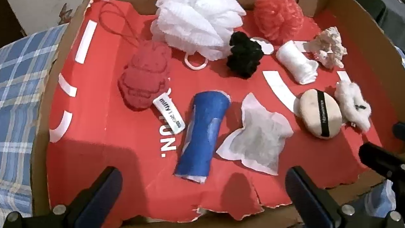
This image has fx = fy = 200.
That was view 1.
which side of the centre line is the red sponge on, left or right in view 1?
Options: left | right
right
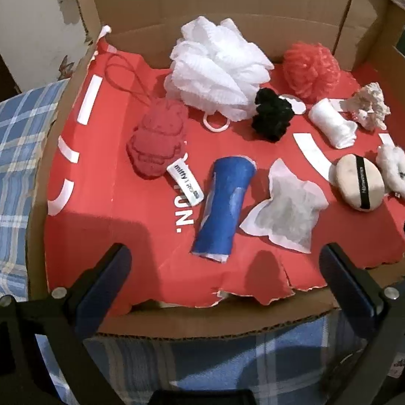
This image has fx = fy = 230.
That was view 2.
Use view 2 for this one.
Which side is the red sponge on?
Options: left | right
right
